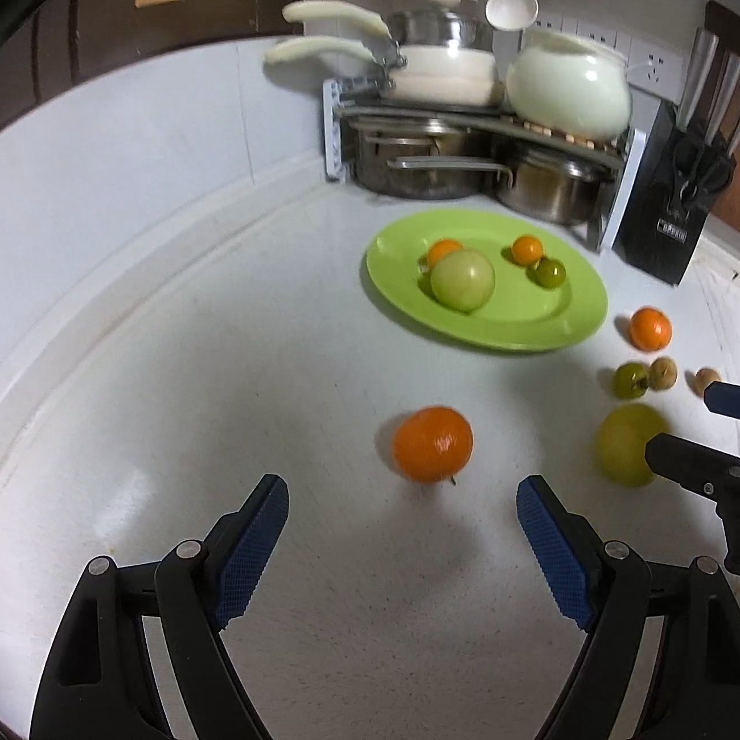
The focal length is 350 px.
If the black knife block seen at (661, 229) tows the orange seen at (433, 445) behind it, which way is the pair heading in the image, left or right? right
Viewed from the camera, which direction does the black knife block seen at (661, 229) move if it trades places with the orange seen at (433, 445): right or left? left
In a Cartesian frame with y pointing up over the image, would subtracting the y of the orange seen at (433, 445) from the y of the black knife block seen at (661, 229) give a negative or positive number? positive
